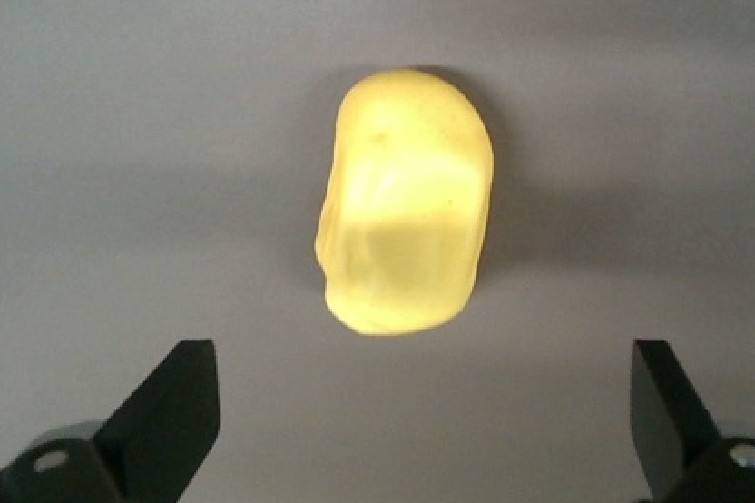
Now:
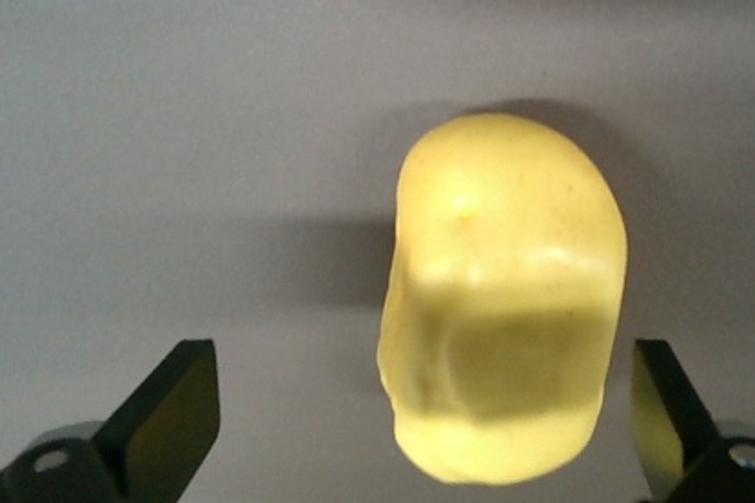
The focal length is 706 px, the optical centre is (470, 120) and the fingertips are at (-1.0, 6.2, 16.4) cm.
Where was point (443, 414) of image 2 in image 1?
[364, 279]
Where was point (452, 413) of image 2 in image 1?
[371, 278]
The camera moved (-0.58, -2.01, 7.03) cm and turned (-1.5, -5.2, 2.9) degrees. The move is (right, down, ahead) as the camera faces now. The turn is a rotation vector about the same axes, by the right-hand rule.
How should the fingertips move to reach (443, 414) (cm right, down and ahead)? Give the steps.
Same point in image 1: (364, 279)
Lens distortion: small
With the camera's turn undone = (364, 279) rotated by (1.5, 5.2, -2.9) degrees = (437, 262)
Parallax in y = 262 − 414 = -152 px
Pixels from centre = 262 − 120 = 142 px
Depth = (focal length × move down − pixels from centre × move ahead) ÷ parallax = (706 × (-2.01) − 142 × 7.03) ÷ (-152) = (-1419.06 − 998.26) ÷ (-152) = -2417.32 ÷ (-152) = 15.9 cm
Right of the camera = (x − centre x) × depth ÷ focal length = (443 − 470) × 15.9 ÷ 706 = -0.6 cm
Down from the camera = (y − centre y) × depth ÷ focal length = (414 − 120) × 15.9 ÷ 706 = 6.6 cm
Offset = (right, down, depth) − fingertips = (-0.6, 6.6, 15.9) − (-1.0, 6.2, 16.4) = (0.4, 0.4, -0.5) cm
Would the fingertips close on that exact spot? yes
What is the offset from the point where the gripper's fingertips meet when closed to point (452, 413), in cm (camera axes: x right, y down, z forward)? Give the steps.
Same point in image 1: (371, 278)
Lens distortion: small
With the camera's turn undone = (371, 278) rotated by (1.5, 5.2, -2.9) degrees = (444, 261)
Parallax in y = 261 − 413 = -152 px
Pixels from centre = 261 − 120 = 141 px
Depth = (focal length × move down − pixels from centre × move ahead) ÷ parallax = (706 × (-2.01) − 141 × 7.03) ÷ (-152) = (-1419.06 − 991.23) ÷ (-152) = -2410.29 ÷ (-152) = 15.9 cm
Right of the camera = (x − centre x) × depth ÷ focal length = (452 − 470) × 15.9 ÷ 706 = -0.4 cm
Down from the camera = (y − centre y) × depth ÷ focal length = (413 − 120) × 15.9 ÷ 706 = 6.6 cm
Offset = (right, down, depth) − fingertips = (-0.4, 6.6, 15.9) − (-1.0, 6.2, 16.4) = (0.6, 0.4, -0.5) cm
Would the fingertips close on that exact spot? yes
